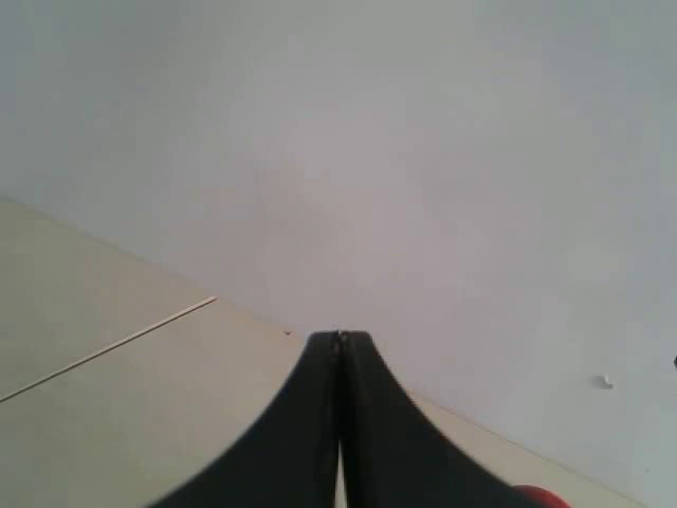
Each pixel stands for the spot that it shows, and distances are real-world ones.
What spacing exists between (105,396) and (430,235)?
407 millimetres

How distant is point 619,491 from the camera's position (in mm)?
659

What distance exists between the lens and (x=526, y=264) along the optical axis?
0.633 metres

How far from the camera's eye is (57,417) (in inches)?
18.14

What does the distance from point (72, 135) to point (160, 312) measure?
0.333 m

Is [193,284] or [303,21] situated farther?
[193,284]

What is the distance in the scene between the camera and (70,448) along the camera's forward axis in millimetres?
431

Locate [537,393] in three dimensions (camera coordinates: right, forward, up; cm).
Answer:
(25.7, 67.1, -20.8)

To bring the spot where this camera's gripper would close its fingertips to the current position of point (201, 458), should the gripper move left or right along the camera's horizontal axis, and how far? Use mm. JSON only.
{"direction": "left", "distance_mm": 123}

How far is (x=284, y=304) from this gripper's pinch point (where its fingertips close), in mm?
659

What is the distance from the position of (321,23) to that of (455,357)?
46.1 cm

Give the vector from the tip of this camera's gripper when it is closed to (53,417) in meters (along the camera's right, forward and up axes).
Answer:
(-0.249, 0.339, -0.131)

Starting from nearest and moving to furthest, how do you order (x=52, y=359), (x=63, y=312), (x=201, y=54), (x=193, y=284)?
(x=52, y=359)
(x=63, y=312)
(x=201, y=54)
(x=193, y=284)

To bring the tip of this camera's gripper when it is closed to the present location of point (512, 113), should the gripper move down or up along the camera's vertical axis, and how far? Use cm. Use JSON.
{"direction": "up", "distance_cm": 16.4}

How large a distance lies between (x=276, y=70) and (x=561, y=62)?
33.9cm

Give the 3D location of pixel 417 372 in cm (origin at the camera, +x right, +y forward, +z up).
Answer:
(11.1, 72.1, -19.5)

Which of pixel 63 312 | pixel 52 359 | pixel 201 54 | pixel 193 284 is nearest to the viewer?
pixel 52 359

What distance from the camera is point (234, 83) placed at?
0.701 m

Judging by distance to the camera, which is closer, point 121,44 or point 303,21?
point 303,21

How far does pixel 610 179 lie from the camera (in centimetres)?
57.6

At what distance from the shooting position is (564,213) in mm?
603

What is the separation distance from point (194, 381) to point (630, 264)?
0.508 metres

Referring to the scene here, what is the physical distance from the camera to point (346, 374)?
98 mm

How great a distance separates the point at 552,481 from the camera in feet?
2.105

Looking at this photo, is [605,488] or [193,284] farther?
[193,284]

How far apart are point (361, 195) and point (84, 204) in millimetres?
476

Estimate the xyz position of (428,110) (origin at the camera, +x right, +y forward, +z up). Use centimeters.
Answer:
(11.0, 62.3, 14.3)
